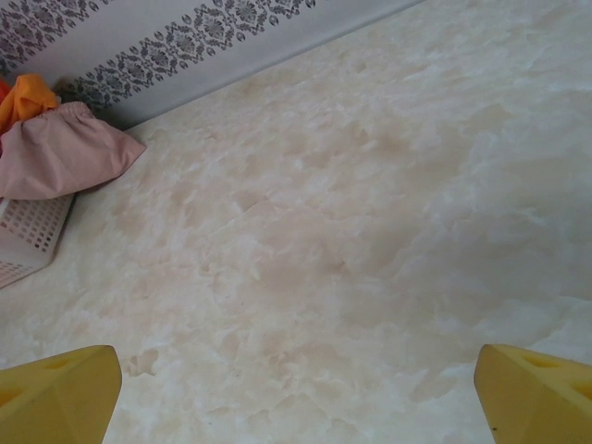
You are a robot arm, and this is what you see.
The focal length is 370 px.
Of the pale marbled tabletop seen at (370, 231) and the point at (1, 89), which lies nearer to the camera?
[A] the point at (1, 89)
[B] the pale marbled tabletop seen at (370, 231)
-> B
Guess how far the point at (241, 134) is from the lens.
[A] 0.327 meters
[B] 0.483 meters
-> B
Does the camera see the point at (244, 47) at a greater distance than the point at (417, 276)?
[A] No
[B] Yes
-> B
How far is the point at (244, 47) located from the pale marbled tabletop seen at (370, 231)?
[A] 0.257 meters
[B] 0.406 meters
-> B
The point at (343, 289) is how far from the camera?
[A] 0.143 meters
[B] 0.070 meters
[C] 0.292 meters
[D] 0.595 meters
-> C
